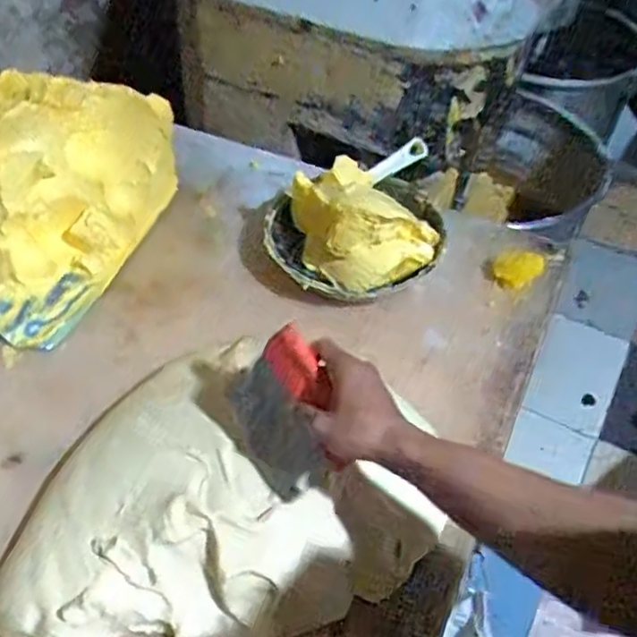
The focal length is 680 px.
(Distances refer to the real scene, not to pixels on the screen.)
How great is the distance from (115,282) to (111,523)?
40.7 cm

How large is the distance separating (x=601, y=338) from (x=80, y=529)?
1.865m

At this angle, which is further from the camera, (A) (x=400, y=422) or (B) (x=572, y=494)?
(A) (x=400, y=422)

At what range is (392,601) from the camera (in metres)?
0.647

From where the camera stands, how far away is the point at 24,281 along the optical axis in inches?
36.31

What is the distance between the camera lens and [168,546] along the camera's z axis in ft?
2.073

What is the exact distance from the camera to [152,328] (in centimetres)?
90.0

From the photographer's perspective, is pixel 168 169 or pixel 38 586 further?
pixel 168 169

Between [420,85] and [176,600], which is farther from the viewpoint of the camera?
[420,85]

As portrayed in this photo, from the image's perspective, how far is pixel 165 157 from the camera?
1.039 metres

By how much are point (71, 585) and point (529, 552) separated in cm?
40.8

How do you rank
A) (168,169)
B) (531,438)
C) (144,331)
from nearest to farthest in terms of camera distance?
(144,331)
(168,169)
(531,438)

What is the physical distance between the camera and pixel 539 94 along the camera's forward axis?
1.530m

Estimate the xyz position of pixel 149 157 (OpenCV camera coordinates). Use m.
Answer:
(-0.248, -0.236, 0.994)

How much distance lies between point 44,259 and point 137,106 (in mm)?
256

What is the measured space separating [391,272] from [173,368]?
0.328 meters

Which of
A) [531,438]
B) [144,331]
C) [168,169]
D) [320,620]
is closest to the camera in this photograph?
[320,620]

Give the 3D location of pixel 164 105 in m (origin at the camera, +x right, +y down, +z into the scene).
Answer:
(-0.231, -0.320, 1.013)

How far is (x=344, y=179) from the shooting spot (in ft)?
3.127

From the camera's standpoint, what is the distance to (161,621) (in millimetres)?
625

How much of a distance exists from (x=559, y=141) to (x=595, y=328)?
0.660 metres

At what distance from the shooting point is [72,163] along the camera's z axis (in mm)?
941

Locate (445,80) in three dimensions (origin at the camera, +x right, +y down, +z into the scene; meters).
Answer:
(0.206, -0.385, 1.091)
